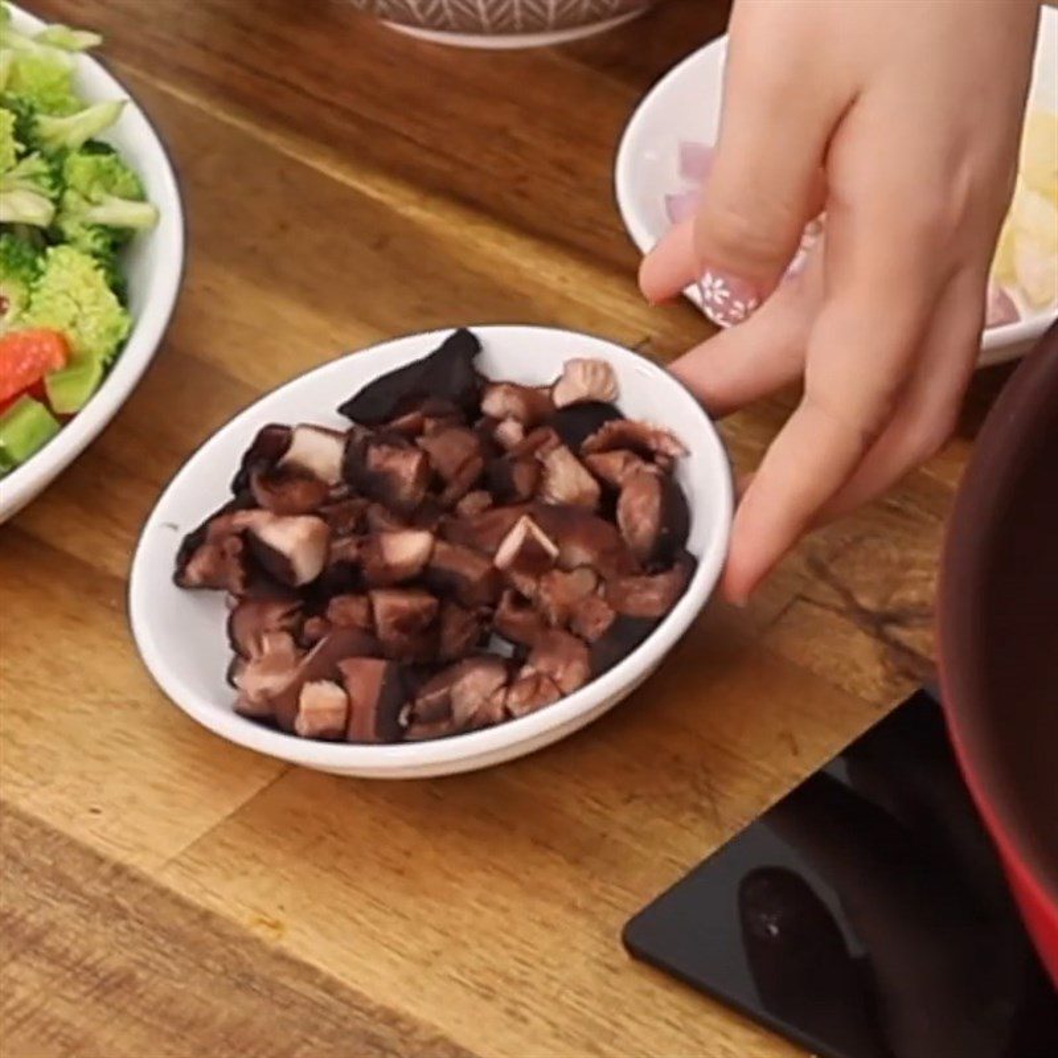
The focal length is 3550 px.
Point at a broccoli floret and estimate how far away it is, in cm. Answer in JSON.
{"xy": [78, 304], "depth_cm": 80.0}
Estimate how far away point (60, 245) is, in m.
0.826
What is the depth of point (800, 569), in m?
0.780
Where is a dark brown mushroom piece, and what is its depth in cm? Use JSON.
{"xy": [421, 384], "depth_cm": 78.0}
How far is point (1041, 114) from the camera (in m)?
0.875
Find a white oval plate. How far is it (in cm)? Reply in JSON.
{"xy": [315, 396], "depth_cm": 79.2}
